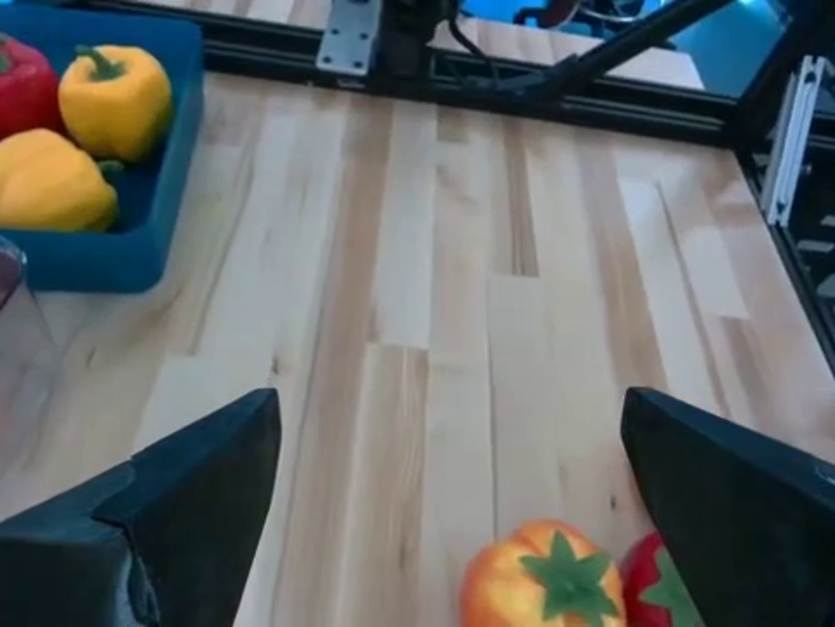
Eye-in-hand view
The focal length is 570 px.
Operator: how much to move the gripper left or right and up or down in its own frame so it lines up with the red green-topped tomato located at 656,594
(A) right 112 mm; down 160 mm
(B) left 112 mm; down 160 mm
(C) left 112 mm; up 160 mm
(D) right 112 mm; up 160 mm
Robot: A
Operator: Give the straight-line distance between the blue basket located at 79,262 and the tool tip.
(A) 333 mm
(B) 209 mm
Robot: A
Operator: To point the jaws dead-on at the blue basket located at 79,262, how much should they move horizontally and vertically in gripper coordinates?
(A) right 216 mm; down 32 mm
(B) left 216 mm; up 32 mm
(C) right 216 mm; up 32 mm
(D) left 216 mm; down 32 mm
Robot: D
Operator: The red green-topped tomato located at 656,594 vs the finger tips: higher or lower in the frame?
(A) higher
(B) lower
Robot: B
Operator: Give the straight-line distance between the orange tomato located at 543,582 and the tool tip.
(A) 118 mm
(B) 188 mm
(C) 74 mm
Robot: B
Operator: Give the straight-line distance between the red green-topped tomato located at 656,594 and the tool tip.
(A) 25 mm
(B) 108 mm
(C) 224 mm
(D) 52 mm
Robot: C
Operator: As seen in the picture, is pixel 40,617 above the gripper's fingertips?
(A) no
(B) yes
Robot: A
